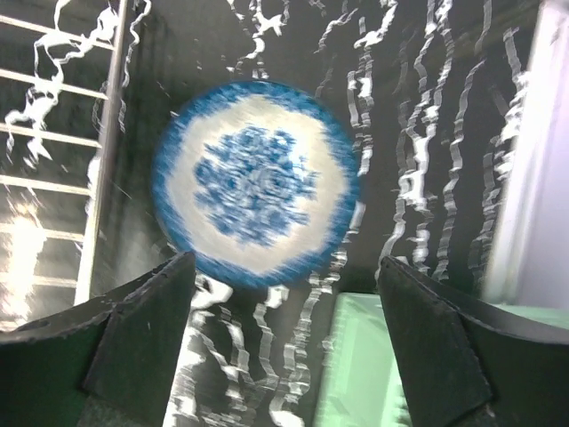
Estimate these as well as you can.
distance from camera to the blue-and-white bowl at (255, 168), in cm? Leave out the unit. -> 24.2
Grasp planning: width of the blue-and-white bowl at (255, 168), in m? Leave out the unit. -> 0.117
